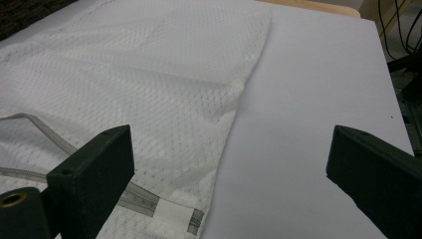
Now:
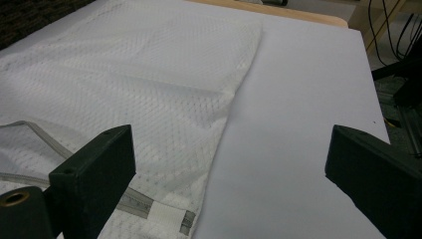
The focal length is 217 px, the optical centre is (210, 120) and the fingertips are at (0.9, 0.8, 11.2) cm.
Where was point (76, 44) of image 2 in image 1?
[78, 34]
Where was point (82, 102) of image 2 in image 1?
[84, 94]
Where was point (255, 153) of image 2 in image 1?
[265, 149]
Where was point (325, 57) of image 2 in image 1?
[338, 48]
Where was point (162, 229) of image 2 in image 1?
[169, 228]
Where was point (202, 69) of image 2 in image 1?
[209, 60]
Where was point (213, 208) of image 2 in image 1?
[222, 207]
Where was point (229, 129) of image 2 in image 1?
[238, 124]
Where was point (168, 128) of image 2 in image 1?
[174, 122]
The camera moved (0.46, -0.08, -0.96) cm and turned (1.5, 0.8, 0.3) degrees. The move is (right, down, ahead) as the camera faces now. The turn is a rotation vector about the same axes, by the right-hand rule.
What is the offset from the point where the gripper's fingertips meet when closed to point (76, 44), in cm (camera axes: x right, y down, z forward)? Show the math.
In image 1: (78, 34)
Lens distortion: small
With the camera's turn undone = (78, 34) rotated by (-1.5, -0.8, -0.3) degrees = (75, 40)
Shift in y = 40 - 44 = -4 px, too small to triangulate
Estimated depth ≈ 27.8 cm
Right of the camera ≈ -17.4 cm
Down from the camera ≈ -9.8 cm
Offset = (right, down, depth) - fingertips = (-17.4, -9.8, 27.8) - (0.9, 0.8, 11.2) = (-18.3, -10.6, 16.6) cm
Is that point where the fingertips would close? no
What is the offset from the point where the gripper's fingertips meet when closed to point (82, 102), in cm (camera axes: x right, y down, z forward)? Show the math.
In image 1: (84, 94)
Lens distortion: small
With the camera's turn undone = (84, 94) rotated by (-1.5, -0.8, -0.3) degrees = (80, 100)
Shift in x = 80 - 82 = -2 px, too small to triangulate
Estimated depth ≈ 21.8 cm
Right of the camera = (x - centre x) × depth / focal length = (82 - 210) × 21.8 / 217 = -12.9 cm
Down from the camera = (y - centre y) × depth / focal length = (102 - 120) × 21.8 / 217 = -1.8 cm
Offset = (right, down, depth) - fingertips = (-12.9, -1.8, 21.8) - (0.9, 0.8, 11.2) = (-13.8, -2.6, 10.6) cm
Is that point where the fingertips would close? no
